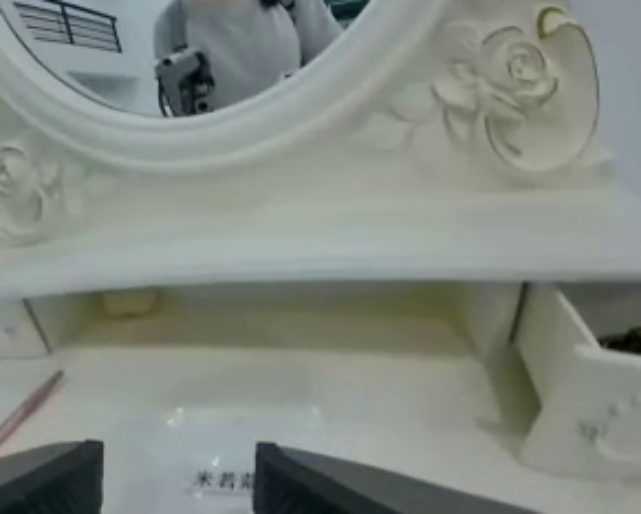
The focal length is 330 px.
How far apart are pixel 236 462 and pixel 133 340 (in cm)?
17.1

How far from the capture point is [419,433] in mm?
200

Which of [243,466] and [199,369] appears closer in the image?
[243,466]

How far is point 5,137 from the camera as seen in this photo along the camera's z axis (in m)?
0.251

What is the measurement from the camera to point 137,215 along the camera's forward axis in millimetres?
300

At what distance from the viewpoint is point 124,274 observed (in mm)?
207

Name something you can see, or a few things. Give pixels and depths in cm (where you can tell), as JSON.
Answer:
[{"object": "pink pencil", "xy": [14, 415], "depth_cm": 16.5}, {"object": "small drawer", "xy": [595, 389]}]

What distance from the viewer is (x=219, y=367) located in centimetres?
24.9

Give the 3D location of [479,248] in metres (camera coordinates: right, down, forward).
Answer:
(0.093, -0.006, 0.204)

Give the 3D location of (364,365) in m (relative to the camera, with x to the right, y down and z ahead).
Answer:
(0.036, 0.080, 0.255)

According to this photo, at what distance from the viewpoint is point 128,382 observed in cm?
22.6

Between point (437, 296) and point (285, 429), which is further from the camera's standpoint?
point (437, 296)

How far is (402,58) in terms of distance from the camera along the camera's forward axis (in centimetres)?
25.0

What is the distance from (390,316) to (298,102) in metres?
0.194

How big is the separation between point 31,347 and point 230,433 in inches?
9.08

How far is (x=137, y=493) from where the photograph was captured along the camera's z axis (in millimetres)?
145

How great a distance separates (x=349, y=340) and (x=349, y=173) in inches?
5.47

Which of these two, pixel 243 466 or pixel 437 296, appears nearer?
pixel 243 466
